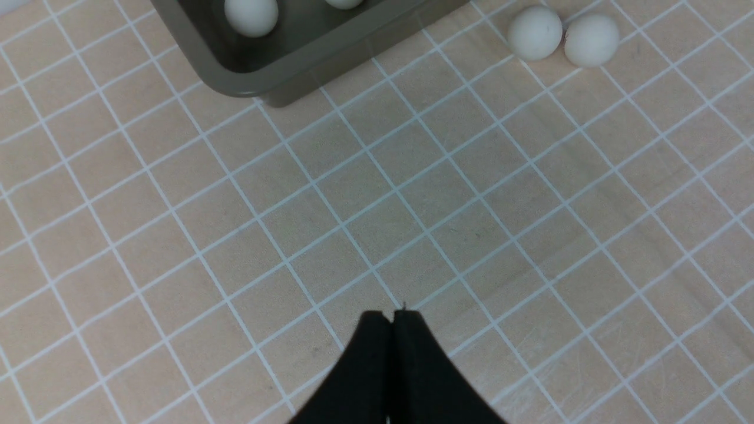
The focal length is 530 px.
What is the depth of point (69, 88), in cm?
41.5
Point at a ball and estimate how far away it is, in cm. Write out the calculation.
Pixel: (592, 34)
Endpoints: (565, 40), (619, 40)
Size in pixels = 619 - 565 = 54 px
True size ~ 3.8 cm
Distance = focal length * true size / size in pixels = 530 * 3.8 / 54 = 37.3 cm
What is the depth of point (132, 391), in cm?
35.3
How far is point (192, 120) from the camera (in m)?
0.407
